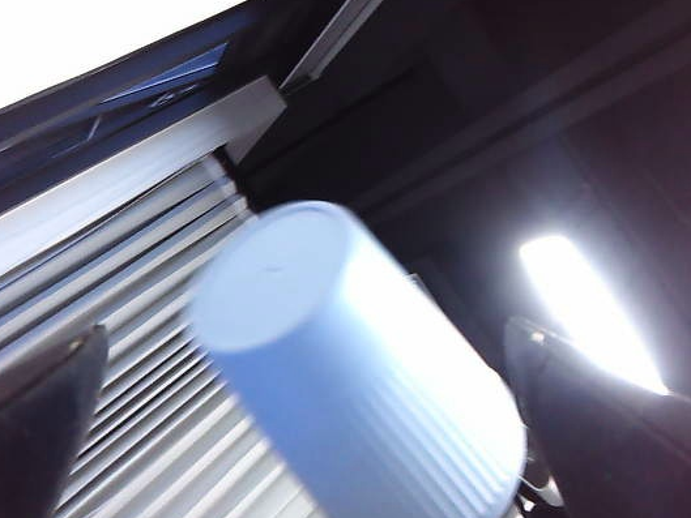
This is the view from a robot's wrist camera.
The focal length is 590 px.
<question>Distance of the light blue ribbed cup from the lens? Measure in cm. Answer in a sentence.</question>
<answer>The camera is 13.5 cm from the light blue ribbed cup.</answer>
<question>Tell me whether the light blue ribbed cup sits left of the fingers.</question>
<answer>No.</answer>
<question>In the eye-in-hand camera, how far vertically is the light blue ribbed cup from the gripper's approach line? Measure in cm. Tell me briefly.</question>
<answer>1.5 cm down relative to the gripper axis.</answer>
